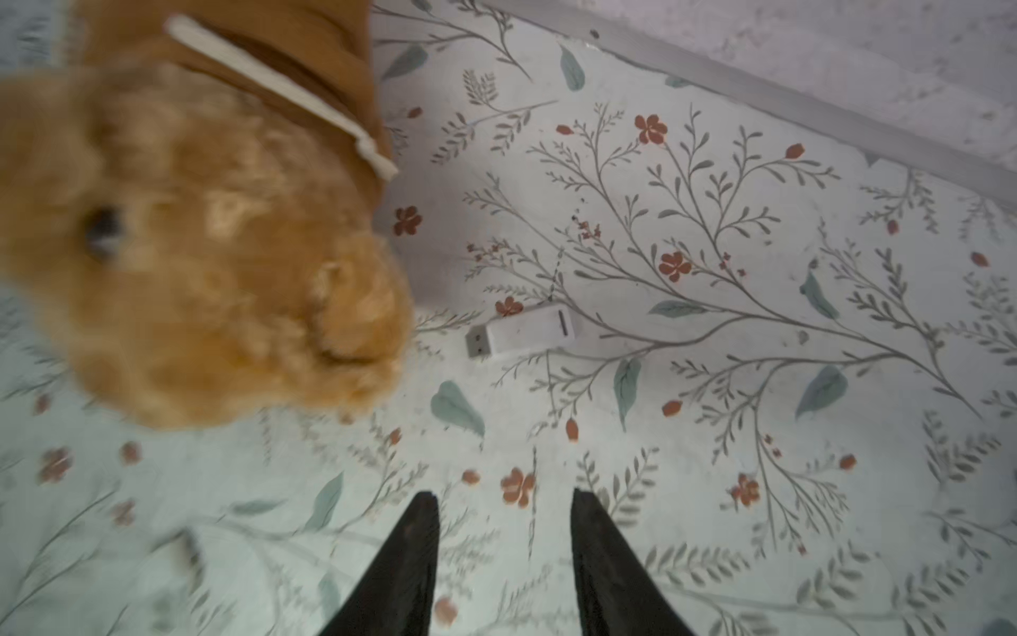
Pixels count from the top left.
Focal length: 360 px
<question>How long is the white usb drive, as best you can tell? Round it.</question>
<answer>6 cm</answer>
<question>Estimate depth: the white usb drive. Round it.</question>
<answer>18 cm</answer>
